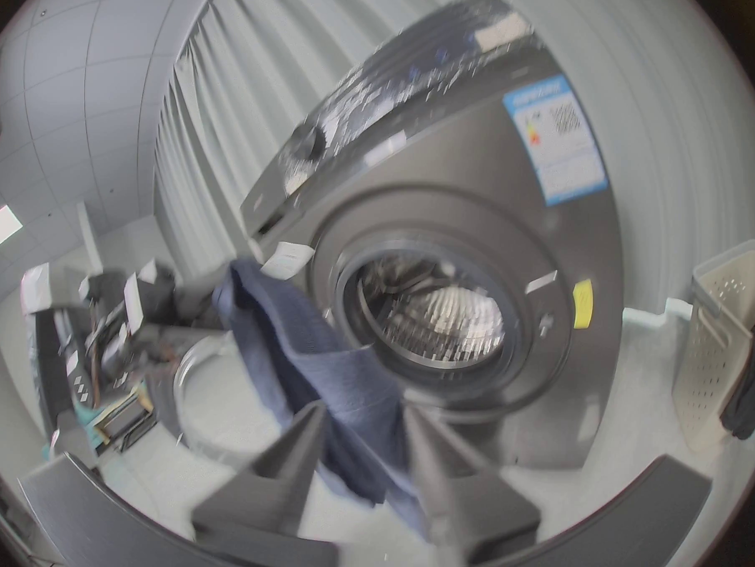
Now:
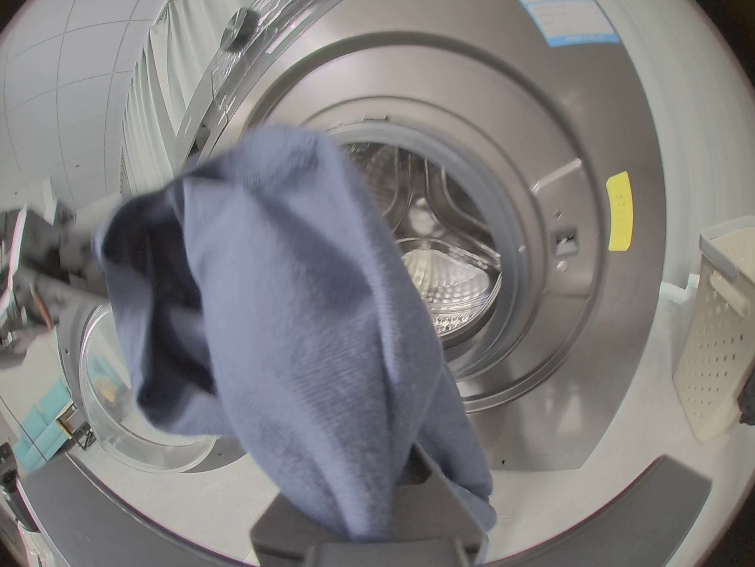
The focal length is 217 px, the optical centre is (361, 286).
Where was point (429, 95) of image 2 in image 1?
[458, 224]
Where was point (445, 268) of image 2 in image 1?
[471, 300]
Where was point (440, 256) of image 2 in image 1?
[467, 292]
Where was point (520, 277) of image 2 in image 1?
[516, 341]
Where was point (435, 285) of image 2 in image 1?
[463, 312]
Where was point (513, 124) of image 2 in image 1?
[513, 248]
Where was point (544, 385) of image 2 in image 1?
[538, 406]
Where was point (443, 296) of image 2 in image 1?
[470, 321]
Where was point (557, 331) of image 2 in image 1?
[542, 371]
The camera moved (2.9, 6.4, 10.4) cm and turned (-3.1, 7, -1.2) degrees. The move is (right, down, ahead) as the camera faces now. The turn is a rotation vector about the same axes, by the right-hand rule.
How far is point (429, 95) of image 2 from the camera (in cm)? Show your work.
In image 1: (458, 224)
Lens distortion: too large to triangulate
Depth by eye ≈ 12.4 cm
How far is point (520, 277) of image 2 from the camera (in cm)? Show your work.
In image 1: (516, 341)
Lens distortion: too large to triangulate
Depth by eye ≈ 15.4 cm
